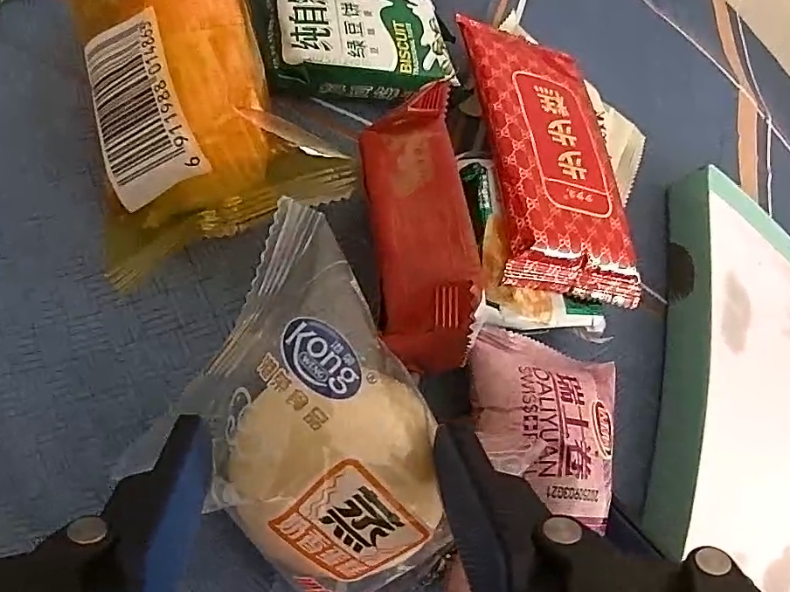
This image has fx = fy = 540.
If the camera were pointing due north, would the red patterned pack at (571,241) be east or west of the red packet at (419,222)?

east

To push the green biscuit pack at (328,40) away from the red patterned pack at (571,241), which side of the green biscuit pack at (328,40) does my hand go on, left or right, from the camera's view?

right

